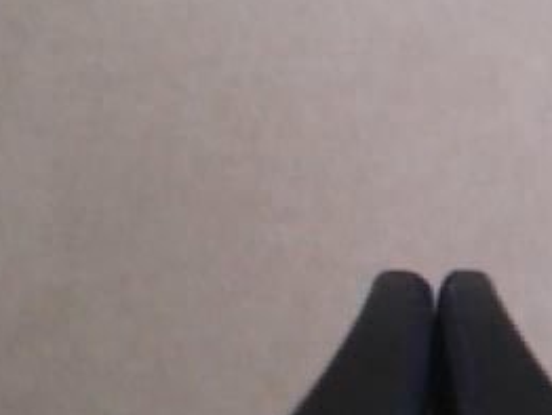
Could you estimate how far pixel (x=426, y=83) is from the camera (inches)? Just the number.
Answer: 9.4
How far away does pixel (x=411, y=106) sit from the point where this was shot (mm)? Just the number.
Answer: 239
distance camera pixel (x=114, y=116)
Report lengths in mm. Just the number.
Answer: 237
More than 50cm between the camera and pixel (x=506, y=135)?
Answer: No.
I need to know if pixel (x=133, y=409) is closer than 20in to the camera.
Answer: Yes.
